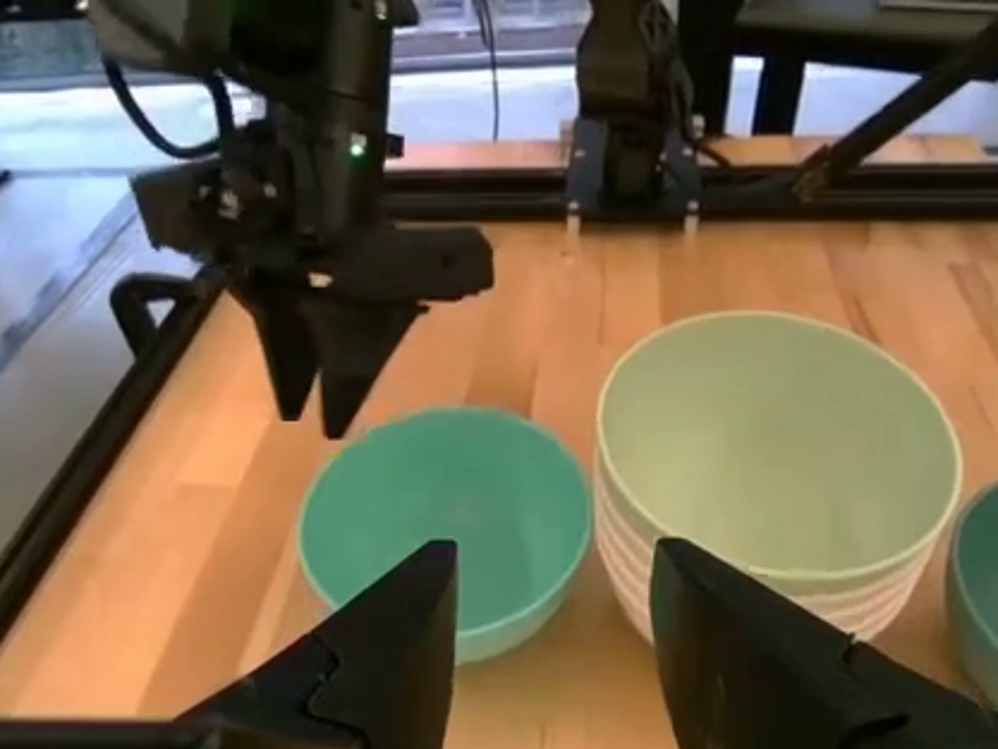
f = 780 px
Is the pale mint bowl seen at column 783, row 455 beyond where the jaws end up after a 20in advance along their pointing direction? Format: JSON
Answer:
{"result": false}
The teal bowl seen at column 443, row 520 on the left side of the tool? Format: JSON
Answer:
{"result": true}
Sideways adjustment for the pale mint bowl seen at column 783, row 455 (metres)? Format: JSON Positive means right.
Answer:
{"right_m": 0.144}
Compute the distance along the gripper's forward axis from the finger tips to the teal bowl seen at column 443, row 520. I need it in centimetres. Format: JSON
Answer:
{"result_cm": 29.9}
